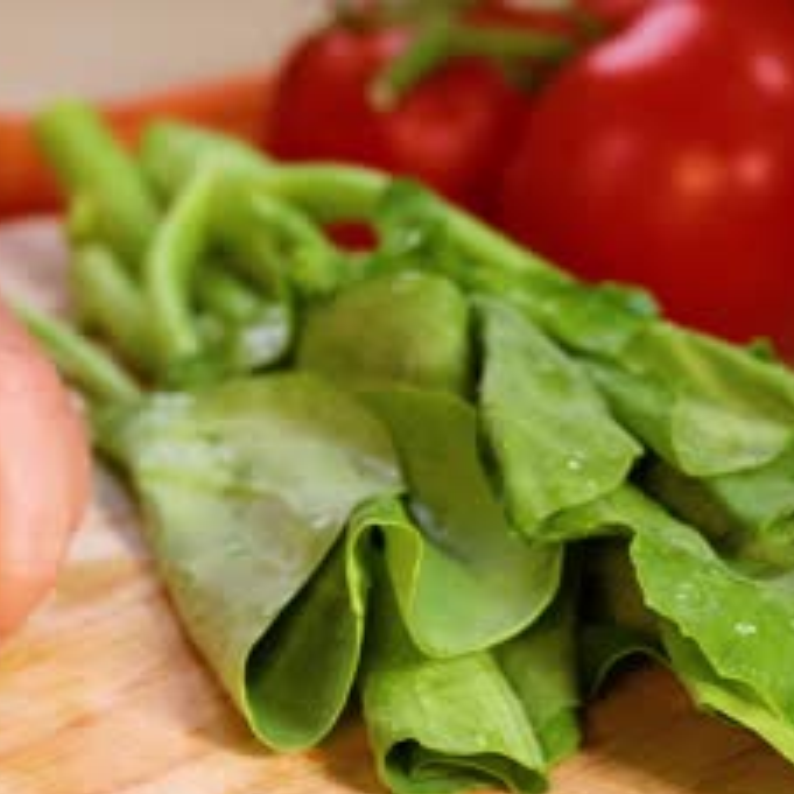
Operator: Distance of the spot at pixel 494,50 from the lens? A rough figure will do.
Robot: 36 in
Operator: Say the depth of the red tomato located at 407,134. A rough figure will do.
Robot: 36 in
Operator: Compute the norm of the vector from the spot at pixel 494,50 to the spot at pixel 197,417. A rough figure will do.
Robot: 8 in
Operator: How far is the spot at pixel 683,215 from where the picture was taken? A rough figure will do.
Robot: 33 in
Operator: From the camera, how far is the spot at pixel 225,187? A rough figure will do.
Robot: 33 in
